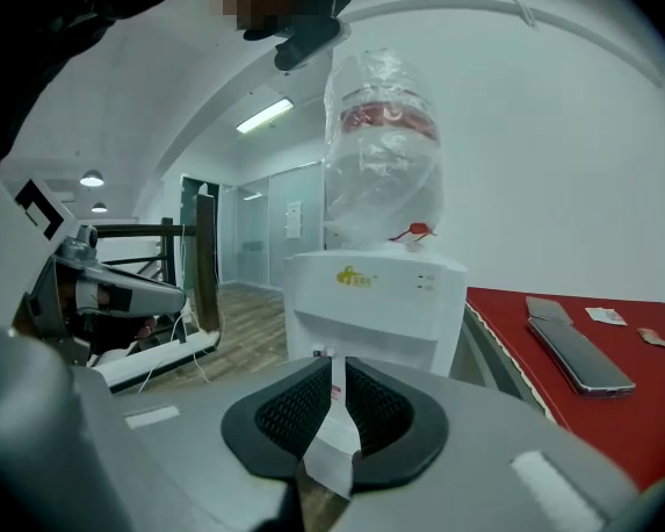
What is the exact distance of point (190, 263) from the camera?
1.230 m

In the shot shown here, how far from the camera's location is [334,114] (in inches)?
11.06

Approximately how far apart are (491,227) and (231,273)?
14.507 feet

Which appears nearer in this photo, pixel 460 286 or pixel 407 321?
pixel 460 286

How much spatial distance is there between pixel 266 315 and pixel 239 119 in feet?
10.227

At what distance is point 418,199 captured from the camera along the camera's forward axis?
0.245 m

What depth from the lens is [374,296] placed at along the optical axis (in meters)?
0.224

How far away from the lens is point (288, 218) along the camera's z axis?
10.007ft

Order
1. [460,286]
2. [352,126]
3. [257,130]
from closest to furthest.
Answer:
[460,286] < [352,126] < [257,130]

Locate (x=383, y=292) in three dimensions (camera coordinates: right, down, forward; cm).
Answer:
(6.5, 3.4, 21.7)

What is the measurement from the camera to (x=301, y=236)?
9.736ft

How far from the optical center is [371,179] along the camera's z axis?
0.238m

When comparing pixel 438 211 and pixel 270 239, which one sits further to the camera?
pixel 270 239

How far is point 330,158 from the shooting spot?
309 mm

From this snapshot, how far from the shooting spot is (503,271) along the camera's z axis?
1.195ft

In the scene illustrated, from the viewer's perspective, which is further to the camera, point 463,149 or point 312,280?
point 463,149

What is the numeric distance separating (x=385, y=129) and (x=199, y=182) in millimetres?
4233

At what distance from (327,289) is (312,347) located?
151 millimetres

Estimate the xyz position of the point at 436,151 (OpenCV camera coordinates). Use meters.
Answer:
(0.182, -0.203, 0.248)

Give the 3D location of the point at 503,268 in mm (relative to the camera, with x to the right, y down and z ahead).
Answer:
(471, 7, 364)

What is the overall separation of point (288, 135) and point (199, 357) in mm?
3589

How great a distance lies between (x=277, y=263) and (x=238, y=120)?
8.636ft

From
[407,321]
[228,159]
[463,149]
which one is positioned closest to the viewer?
[407,321]
